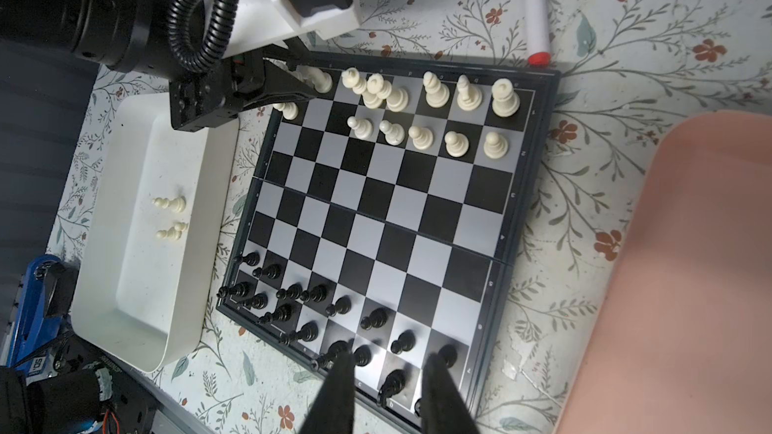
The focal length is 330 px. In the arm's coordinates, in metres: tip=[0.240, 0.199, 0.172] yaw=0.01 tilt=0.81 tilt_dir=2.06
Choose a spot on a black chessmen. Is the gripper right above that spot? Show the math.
Black chessmen: at (374, 320)
Where the gripper would land: (480, 312)
Error right in the picture ≈ -0.073 m
Error up in the picture ≈ -0.007 m
Picture right, in the arm's axes = (cos(yaw), sin(yaw)) = (cos(0.01), sin(0.01)) = (1.000, 0.010)
Picture up, in the arm's axes = (-sin(yaw), cos(yaw)) = (-0.010, 1.000)
Move = error right × picture right + error up × picture up = -0.073 × (1.000, 0.010) + (-0.007) × (-0.010, 1.000) = (-0.073, -0.008) m
Goal = tip + move = (0.240, 0.199) + (-0.073, -0.008) = (0.167, 0.191) m
Length of the move = √((-0.073)² + (-0.008)²) = 0.073 m
Lined up (within 0.02 m)? 0.073 ≥ 0.02, so no
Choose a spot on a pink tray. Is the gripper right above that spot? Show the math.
Pink tray: at (727, 386)
Where the gripper would land: (480, 312)
Error right in the picture ≈ 0.124 m
Error up in the picture ≈ -0.030 m
Picture right, in the arm's axes = (cos(yaw), sin(yaw)) = (cos(0.01), sin(0.01)) = (1.000, 0.010)
Picture up, in the arm's axes = (-sin(yaw), cos(yaw)) = (-0.010, 1.000)
Move = error right × picture right + error up × picture up = 0.124 × (1.000, 0.010) + (-0.030) × (-0.010, 1.000) = (0.124, -0.029) m
Goal = tip + move = (0.240, 0.199) + (0.124, -0.029) = (0.364, 0.170) m
Length of the move = √(0.124² + (-0.029)²) = 0.127 m
Lined up (within 0.02 m)? 0.127 ≥ 0.02, so no
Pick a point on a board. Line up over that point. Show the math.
Board: at (381, 221)
Where the gripper would land: (480, 312)
Error right in the picture ≈ -0.071 m
Error up in the picture ≈ 0.060 m
Picture right, in the arm's axes = (cos(yaw), sin(yaw)) = (cos(0.01), sin(0.01)) = (1.000, 0.010)
Picture up, in the arm's axes = (-sin(yaw), cos(yaw)) = (-0.010, 1.000)
Move = error right × picture right + error up × picture up = -0.071 × (1.000, 0.010) + 0.060 × (-0.010, 1.000) = (-0.072, 0.059) m
Goal = tip + move = (0.240, 0.199) + (-0.072, 0.059) = (0.168, 0.258) m
Length of the move = √((-0.072)² + 0.059²) = 0.093 m
Already lined up (within 0.02 m)? 0.093 ≥ 0.02, so no
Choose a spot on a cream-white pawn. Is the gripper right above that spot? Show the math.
Cream-white pawn: at (506, 102)
Where the gripper would land: (480, 312)
Error right in the picture ≈ 0.028 m
Error up in the picture ≈ 0.127 m
Picture right, in the arm's axes = (cos(yaw), sin(yaw)) = (cos(0.01), sin(0.01)) = (1.000, 0.010)
Picture up, in the arm's axes = (-sin(yaw), cos(yaw)) = (-0.010, 1.000)
Move = error right × picture right + error up × picture up = 0.028 × (1.000, 0.010) + 0.127 × (-0.010, 1.000) = (0.027, 0.127) m
Goal = tip + move = (0.240, 0.199) + (0.027, 0.127) = (0.267, 0.326) m
Length of the move = √(0.027² + 0.127²) = 0.130 m
Lined up (within 0.02 m)? 0.130 ≥ 0.02, so no
